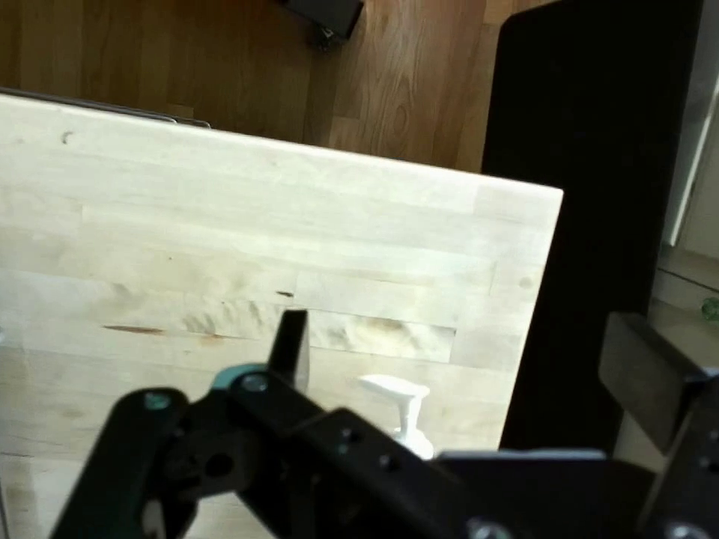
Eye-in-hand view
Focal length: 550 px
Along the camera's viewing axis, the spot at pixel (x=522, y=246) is 33.2 centimetres out.
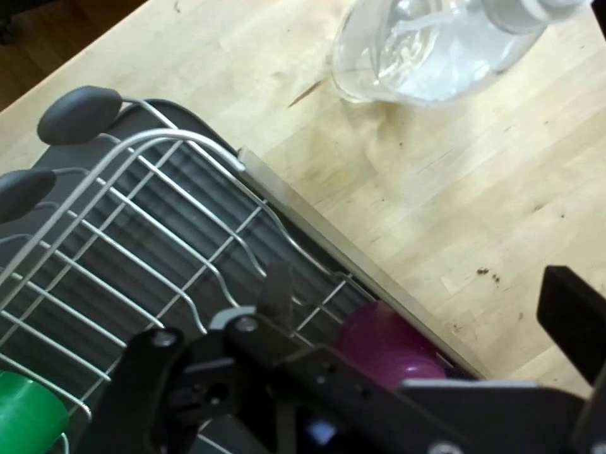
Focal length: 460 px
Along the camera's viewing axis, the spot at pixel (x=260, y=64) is 36.2 centimetres out.
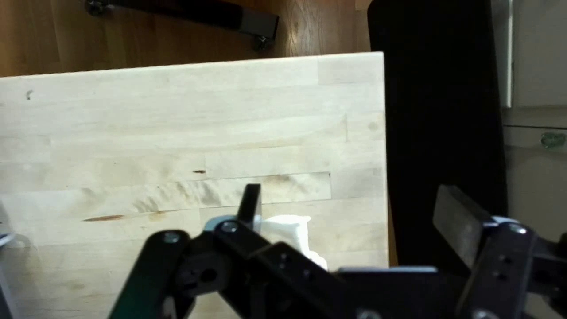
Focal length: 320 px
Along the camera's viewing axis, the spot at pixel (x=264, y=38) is 109.3 centimetres out.
